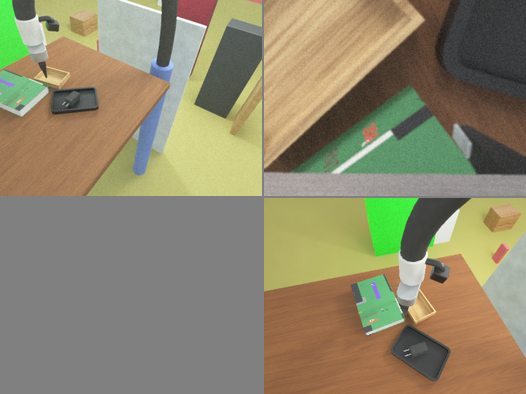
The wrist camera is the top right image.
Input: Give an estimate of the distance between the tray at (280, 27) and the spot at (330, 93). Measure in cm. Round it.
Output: 4 centimeters
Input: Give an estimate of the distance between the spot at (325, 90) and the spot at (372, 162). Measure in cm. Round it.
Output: 4 centimeters
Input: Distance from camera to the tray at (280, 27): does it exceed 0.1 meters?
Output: Yes
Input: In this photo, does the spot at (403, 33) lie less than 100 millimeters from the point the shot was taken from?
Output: No
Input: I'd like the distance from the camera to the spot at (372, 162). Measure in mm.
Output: 182 millimeters
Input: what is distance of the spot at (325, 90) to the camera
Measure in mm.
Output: 194 millimeters
